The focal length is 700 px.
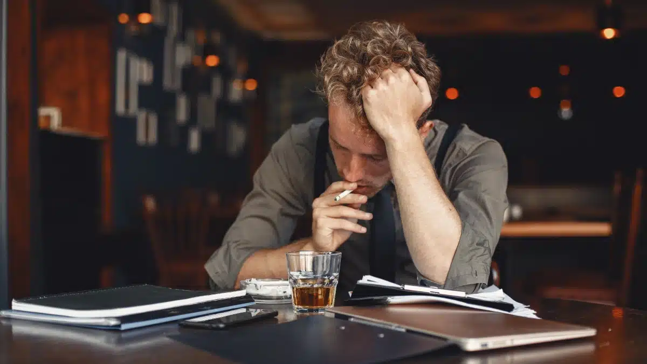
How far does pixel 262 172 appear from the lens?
182cm

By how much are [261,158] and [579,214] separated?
4018 mm

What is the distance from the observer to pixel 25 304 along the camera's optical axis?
3.44 ft

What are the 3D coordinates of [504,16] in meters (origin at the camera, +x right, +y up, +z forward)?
(2.15, 1.95, 8.31)

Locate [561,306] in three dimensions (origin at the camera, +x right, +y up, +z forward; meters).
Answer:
(0.43, -0.22, 1.26)

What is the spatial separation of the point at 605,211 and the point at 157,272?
218 inches

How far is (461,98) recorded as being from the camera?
9.49 metres

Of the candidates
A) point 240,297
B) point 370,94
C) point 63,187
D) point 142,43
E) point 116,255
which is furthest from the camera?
point 142,43

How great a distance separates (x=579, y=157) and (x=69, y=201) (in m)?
7.11

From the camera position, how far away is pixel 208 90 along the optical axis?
23.6 feet

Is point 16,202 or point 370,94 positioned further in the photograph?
point 16,202

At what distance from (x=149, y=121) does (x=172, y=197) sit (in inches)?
30.1

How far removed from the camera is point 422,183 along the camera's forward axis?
1.36m

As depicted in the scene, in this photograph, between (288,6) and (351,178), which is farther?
(288,6)

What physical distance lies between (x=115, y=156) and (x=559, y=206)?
540cm

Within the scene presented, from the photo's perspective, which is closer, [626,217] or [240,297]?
[240,297]

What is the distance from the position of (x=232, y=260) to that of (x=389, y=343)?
82cm

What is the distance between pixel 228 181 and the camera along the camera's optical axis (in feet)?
26.8

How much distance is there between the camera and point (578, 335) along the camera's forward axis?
0.91m

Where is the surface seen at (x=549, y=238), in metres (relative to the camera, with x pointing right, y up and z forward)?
(1.30, -0.32, 4.05)

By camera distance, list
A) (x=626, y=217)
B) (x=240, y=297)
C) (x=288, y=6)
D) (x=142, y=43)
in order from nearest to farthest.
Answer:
1. (x=240, y=297)
2. (x=626, y=217)
3. (x=142, y=43)
4. (x=288, y=6)

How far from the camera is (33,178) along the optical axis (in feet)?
10.9

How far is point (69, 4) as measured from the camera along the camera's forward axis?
4570 millimetres
